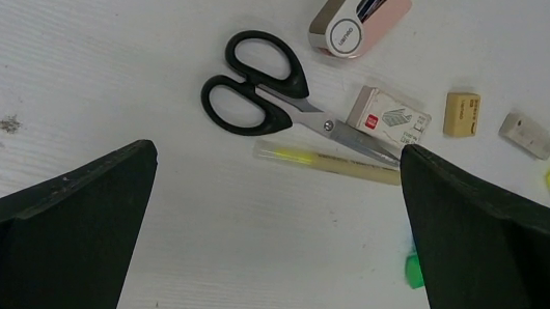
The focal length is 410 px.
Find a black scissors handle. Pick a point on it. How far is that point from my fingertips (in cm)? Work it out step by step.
Where the fingertips would meet: at (275, 149), depth ≈ 14.9 cm
Black scissors handle: at (293, 86), depth ≈ 25.7 cm
Ahead = object depth - fingertip depth = 25.7 - 14.9 = 10.8 cm
Right of the fingertips ≈ 0.7 cm
Down from the fingertips ≈ -2.8 cm
Distance = sqrt(ahead^2 + right^2 + down^2) = sqrt(10.8^2 + 0.7^2 + (-2.8)^2) = 11.2 cm
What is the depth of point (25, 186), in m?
0.222
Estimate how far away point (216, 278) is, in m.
0.273
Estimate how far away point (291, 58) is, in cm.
25.3
